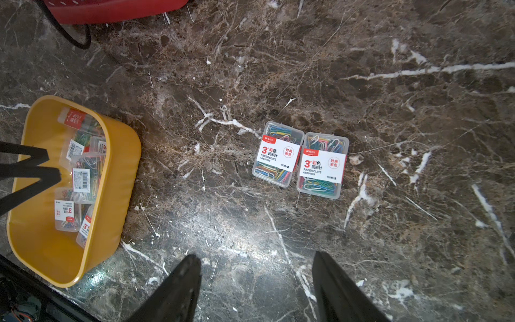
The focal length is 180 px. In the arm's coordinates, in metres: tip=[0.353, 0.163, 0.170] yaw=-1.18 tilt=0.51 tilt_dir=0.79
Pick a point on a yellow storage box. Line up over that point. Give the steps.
Yellow storage box: pixel (45, 248)
Going straight down, the gripper lands at: (281, 200)
Gap right in the image ≈ -0.379 m
Gap up in the image ≈ -0.086 m
Image right, in the arm's axes = (cos(yaw), sin(yaw)) = (cos(-1.18), sin(-1.18)) = (0.381, -0.925)
Image up, in the arm's axes = (-sin(yaw), cos(yaw)) = (0.925, 0.381)
Move = gap right × image right + gap up × image up = -0.379 × (0.381, -0.925) + (-0.086) × (0.925, 0.381) = (-0.224, 0.318) m
Goal = tip + move = (0.353, 0.163) + (-0.224, 0.318) = (0.129, 0.481) m
Distance to move = √((-0.224)² + 0.318²) = 0.389 m
Lined up before moving (within 0.02 m)? 0.389 ≥ 0.02, so no
